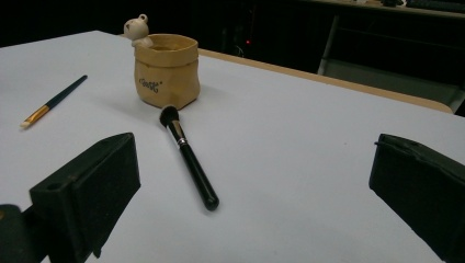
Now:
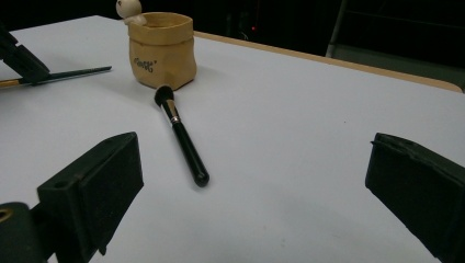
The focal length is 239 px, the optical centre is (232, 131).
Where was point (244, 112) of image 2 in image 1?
[247, 133]
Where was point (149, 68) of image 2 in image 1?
[155, 88]
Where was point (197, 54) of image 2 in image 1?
[200, 74]
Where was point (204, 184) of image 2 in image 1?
[214, 208]
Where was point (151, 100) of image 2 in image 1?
[157, 120]
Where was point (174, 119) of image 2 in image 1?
[181, 141]
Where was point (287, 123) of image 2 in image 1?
[290, 144]
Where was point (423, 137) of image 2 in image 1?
hidden
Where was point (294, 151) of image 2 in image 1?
[298, 174]
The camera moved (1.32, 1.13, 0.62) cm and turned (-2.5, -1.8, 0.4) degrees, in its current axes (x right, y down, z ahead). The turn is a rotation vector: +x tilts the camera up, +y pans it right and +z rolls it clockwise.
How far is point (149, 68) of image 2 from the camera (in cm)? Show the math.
Same point in image 1: (155, 88)
Lens distortion: small
With the camera's turn undone = (155, 88) rotated by (2.5, 1.8, -0.4) degrees = (162, 78)
Disparity in x = 162 - 149 = 13 px
Pixels from centre = 162 - 232 = -70 px
Depth = (focal length * move right - pixels from centre * move ahead) / disparity = (239 * 1.32 - (-70) * 0.62) / 13 = (315.48 - (-43.4)) / 13 = 358.88 / 13 = 27.6 cm
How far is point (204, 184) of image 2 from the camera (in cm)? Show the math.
Same point in image 1: (214, 208)
Lens distortion: small
With the camera's turn undone = (214, 208) rotated by (2.5, 1.8, -0.4) degrees = (222, 197)
Disparity in x = 222 - 204 = 18 px
Pixels from centre = 222 - 232 = -10 px
Depth = (focal length * move right - pixels from centre * move ahead) / disparity = (239 * 1.32 - (-10) * 0.62) / 18 = (315.48 - (-6.2)) / 18 = 321.68 / 18 = 17.9 cm
